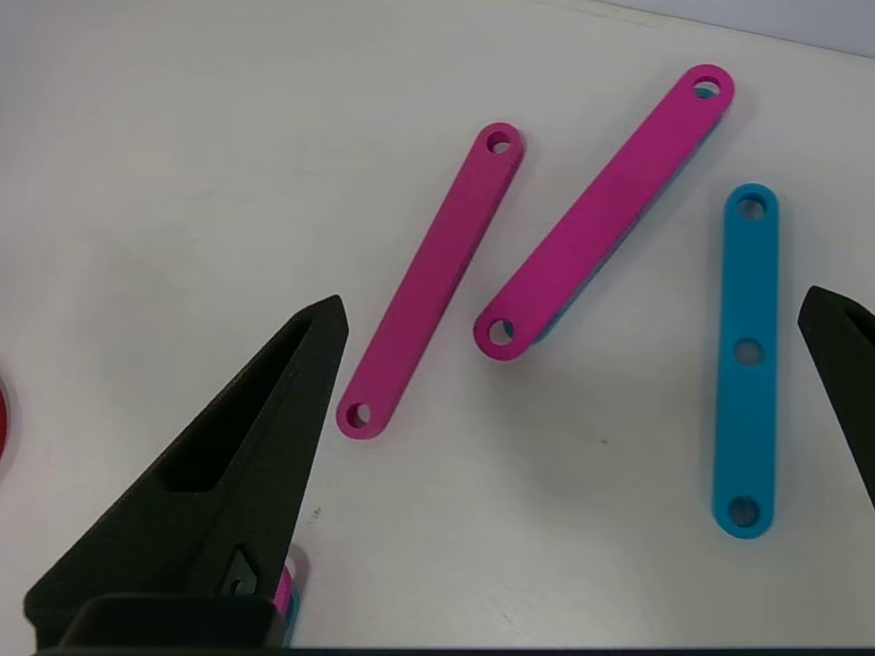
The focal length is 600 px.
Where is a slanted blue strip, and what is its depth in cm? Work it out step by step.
Pixel: (747, 379)
Endpoints: (741, 538), (756, 184)
Size in pixels = sqrt((756 - 741)**2 + (538 - 184)**2) = 354 px
True size ~ 11.6 cm
Depth = focal length * true size / size in pixels = 600 * 11.6 / 354 = 19.7 cm
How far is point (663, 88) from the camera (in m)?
0.22
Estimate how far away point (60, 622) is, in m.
0.06
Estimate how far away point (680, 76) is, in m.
0.22
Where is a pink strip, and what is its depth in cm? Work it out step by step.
Pixel: (484, 176)
Endpoints: (351, 436), (510, 125)
Size in pixels = sqrt((510 - 351)**2 + (436 - 125)**2) = 349 px
True size ~ 12.7 cm
Depth = focal length * true size / size in pixels = 600 * 12.7 / 349 = 21.8 cm
